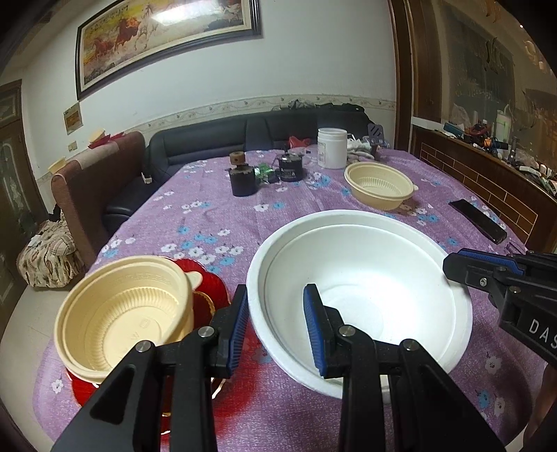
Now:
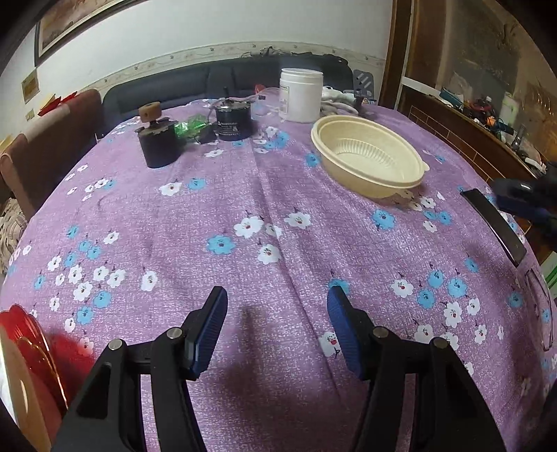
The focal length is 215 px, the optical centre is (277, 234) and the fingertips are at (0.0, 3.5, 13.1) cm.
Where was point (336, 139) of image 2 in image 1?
[360, 178]
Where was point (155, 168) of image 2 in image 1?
[241, 196]
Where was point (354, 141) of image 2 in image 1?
[371, 178]
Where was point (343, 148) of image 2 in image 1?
[364, 183]
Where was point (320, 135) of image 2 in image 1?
[349, 176]
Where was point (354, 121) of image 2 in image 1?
[371, 165]
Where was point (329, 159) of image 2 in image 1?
[357, 189]
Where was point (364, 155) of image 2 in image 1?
[378, 187]
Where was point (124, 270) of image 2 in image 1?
[242, 246]
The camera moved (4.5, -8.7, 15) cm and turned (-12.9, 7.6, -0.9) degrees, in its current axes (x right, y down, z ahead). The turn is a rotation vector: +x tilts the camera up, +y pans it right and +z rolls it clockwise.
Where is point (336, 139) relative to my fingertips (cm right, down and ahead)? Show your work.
In image 1: (360, 178)
Lens distortion: too large to triangulate
Estimated depth ~ 27.1 cm
Right of the camera ~ 8.2 cm
Down from the camera ~ -13.3 cm
From the fingertips = (right, down, depth) - fingertips = (8.2, -13.3, 27.1) - (0.0, 3.5, 13.1) = (8.2, -16.8, 14.0) cm
Between the fingers? no
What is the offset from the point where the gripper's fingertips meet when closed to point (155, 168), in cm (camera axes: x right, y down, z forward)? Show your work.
In image 1: (241, 196)
Lens distortion: too large to triangulate
Estimated depth ~ 26.6 cm
Right of the camera ~ -17.9 cm
Down from the camera ~ -9.7 cm
From the fingertips = (right, down, depth) - fingertips = (-17.9, -9.7, 26.6) - (0.0, 3.5, 13.1) = (-17.9, -13.2, 13.5) cm
Between the fingers? no
